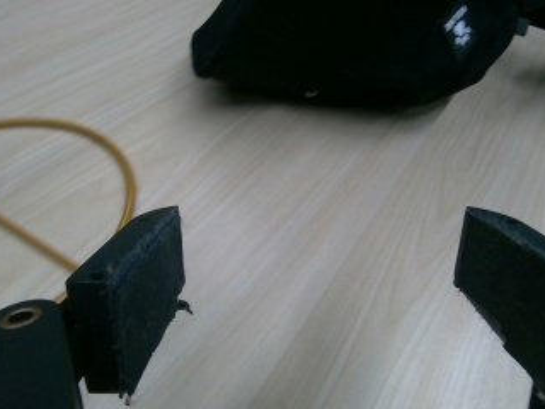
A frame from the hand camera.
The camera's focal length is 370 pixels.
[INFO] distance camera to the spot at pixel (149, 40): 34.1 centimetres
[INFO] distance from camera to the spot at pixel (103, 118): 27.1 centimetres
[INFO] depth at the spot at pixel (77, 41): 33.1 centimetres
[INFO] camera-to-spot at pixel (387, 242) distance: 21.9 centimetres
